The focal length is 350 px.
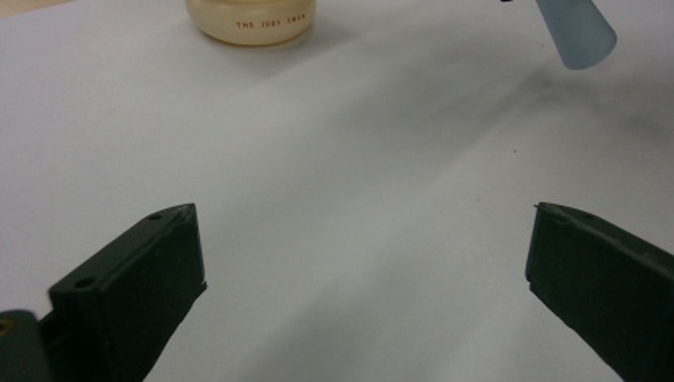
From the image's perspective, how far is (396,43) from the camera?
0.291 m

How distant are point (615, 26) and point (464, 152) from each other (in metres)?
0.300

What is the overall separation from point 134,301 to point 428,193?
0.502 feet

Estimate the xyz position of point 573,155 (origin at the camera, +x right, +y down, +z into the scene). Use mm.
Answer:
(153, -23, 219)

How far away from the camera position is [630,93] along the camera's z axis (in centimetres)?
27.3

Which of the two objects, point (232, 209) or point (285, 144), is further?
point (285, 144)

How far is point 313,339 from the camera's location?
134 mm

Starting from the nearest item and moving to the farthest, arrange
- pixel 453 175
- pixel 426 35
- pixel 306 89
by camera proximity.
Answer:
pixel 453 175, pixel 306 89, pixel 426 35

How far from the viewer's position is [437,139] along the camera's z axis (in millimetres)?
217

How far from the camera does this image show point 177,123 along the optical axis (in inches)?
8.13

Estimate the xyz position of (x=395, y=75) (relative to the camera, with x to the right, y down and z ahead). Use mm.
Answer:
(45, -86, 258)

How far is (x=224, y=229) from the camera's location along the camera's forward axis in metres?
0.162

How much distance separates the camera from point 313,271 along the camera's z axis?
153 mm

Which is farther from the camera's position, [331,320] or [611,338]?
[331,320]

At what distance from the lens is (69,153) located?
18.4cm

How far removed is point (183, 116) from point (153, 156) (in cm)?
3.6

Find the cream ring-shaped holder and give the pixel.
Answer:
(250,19)

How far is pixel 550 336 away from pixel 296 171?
14.0 centimetres
